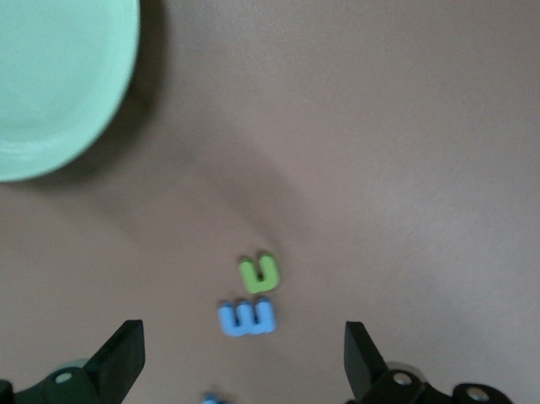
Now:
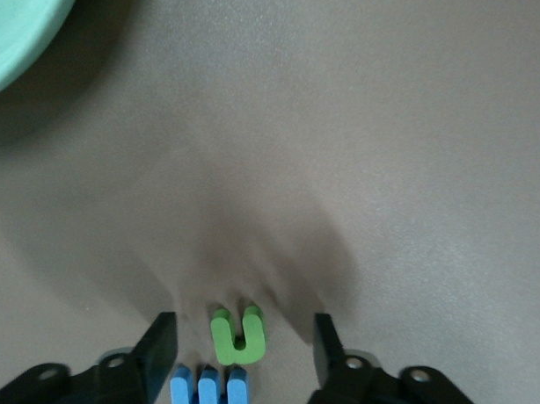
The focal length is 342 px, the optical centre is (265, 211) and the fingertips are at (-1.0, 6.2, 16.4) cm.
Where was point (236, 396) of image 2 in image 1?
[264, 314]
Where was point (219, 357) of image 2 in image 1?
[248, 289]
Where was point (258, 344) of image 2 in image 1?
[273, 275]
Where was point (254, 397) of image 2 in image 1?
[277, 314]
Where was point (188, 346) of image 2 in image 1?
[228, 286]
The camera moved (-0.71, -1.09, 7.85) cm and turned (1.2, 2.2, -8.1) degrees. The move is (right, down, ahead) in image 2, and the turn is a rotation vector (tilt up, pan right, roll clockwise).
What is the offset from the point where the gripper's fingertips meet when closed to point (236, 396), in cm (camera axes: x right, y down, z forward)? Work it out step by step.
In image 1: (264, 314)
Lens distortion: small
Corrected for the turn = (264, 314) rotated by (-1.2, -2.2, 8.1) degrees = (236, 320)
Parallax in y = 320 - 396 = -76 px
Pixels from centre = 320 - 211 = 109 px
Depth = (focal length · move down - pixels from centre · move ahead) / parallax = (342 · (-1.09) - 109 · 7.85) / (-76) = (-372.78 - 855.65) / (-76) = -1228.43 / (-76) = 16.2 cm
Right of the camera = (x - centre x) · depth / focal length = (236 - 265) · 16.2 / 342 = -1.4 cm
Down from the camera = (y - centre y) · depth / focal length = (396 - 211) · 16.2 / 342 = 8.8 cm
Offset = (right, down, depth) - fingertips = (-1.4, 8.8, 16.2) - (-1.0, 6.2, 16.4) = (-0.4, 2.6, -0.2) cm
Between the fingers? no
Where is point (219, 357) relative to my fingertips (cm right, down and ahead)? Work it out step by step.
In image 1: (248, 289)
Lens distortion: small
Corrected for the turn = (248, 289) rotated by (-1.2, -2.2, 8.1) degrees = (223, 293)
Parallax in y = 293 - 357 = -64 px
Pixels from centre = 293 - 211 = 82 px
Depth = (focal length · move down - pixels from centre · move ahead) / parallax = (342 · (-1.09) - 82 · 7.85) / (-64) = (-372.78 - 643.7) / (-64) = -1016.48 / (-64) = 15.9 cm
Right of the camera = (x - centre x) · depth / focal length = (219 - 265) · 15.9 / 342 = -2.1 cm
Down from the camera = (y - centre y) · depth / focal length = (357 - 211) · 15.9 / 342 = 6.8 cm
Offset = (right, down, depth) - fingertips = (-2.1, 6.8, 15.9) - (-1.0, 6.2, 16.4) = (-1.1, 0.6, -0.5) cm
Between the fingers? yes
